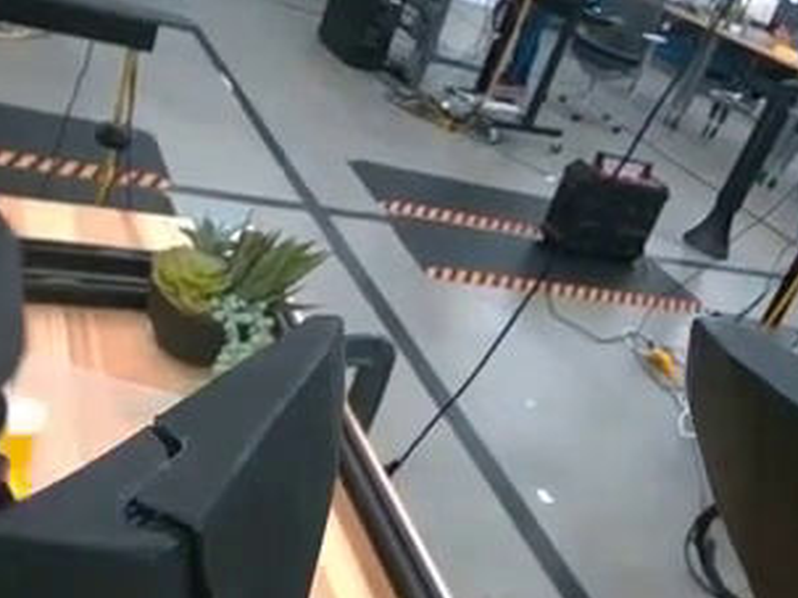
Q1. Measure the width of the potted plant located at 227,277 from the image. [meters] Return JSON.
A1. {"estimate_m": 0.108}

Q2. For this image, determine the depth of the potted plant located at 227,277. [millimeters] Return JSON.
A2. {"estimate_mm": 697}

